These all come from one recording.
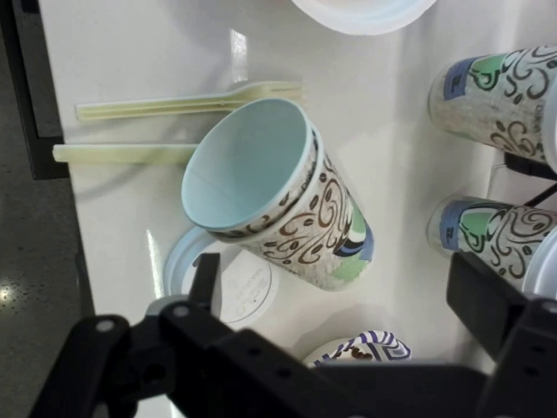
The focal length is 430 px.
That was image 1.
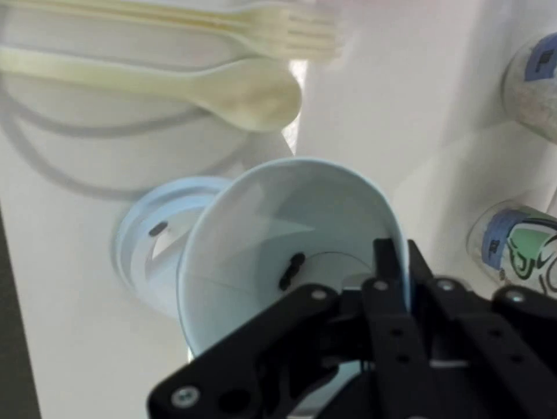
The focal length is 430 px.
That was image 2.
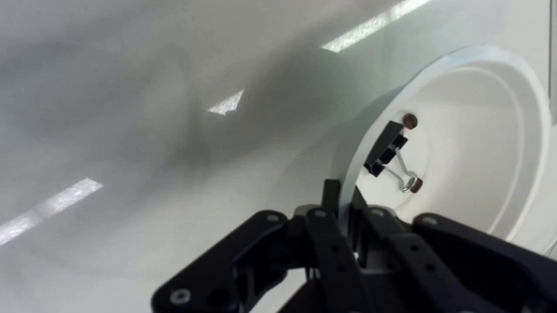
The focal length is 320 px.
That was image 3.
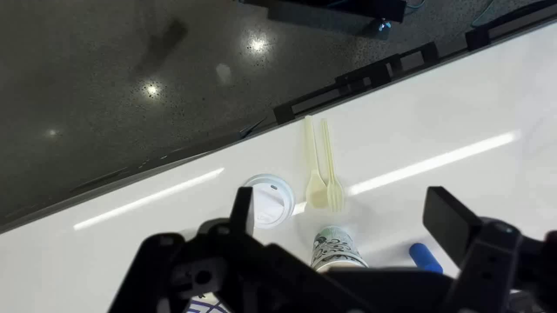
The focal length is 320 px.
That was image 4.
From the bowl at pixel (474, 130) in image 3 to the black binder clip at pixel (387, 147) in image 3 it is 5.6cm.
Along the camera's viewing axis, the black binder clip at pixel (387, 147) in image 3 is 20.9cm out.
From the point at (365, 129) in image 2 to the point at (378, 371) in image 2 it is 19.3cm.
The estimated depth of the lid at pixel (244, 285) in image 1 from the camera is 30.7cm.
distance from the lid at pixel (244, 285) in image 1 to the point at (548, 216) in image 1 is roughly 23.3cm
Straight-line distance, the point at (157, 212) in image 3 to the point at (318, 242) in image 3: 12.5cm.
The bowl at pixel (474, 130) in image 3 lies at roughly 20.7cm from the camera.
